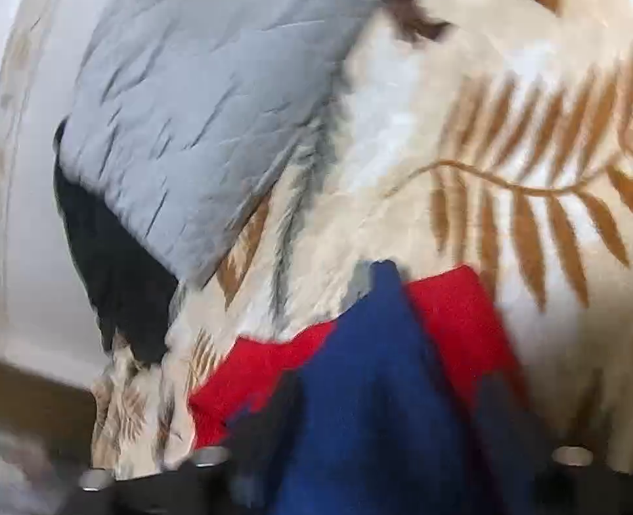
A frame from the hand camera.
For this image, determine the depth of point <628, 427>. 3.3 inches
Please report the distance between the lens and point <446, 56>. 8.7 inches
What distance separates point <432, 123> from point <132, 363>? 27.5 inches
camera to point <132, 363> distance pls 27.6 inches
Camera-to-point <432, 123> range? 8.7 inches
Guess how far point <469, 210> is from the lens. 7.1 inches
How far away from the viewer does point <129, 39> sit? 15.5 inches
